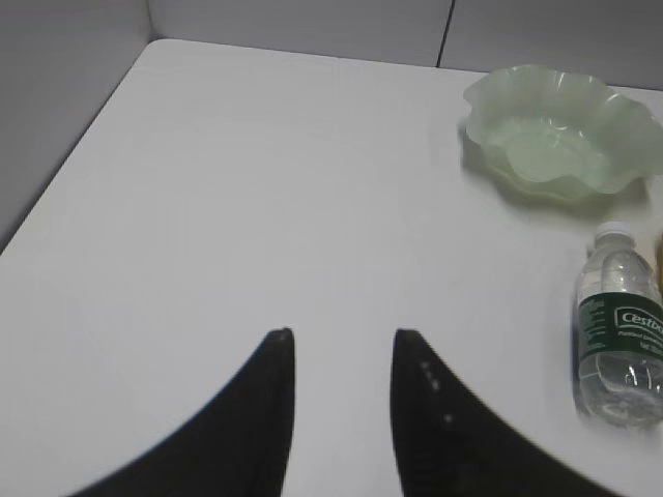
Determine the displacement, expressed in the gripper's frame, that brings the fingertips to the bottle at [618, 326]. Right: 7.9 inches / down: 4.7 inches / forward: 8.6 inches.
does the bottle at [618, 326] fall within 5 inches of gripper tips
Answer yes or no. No.
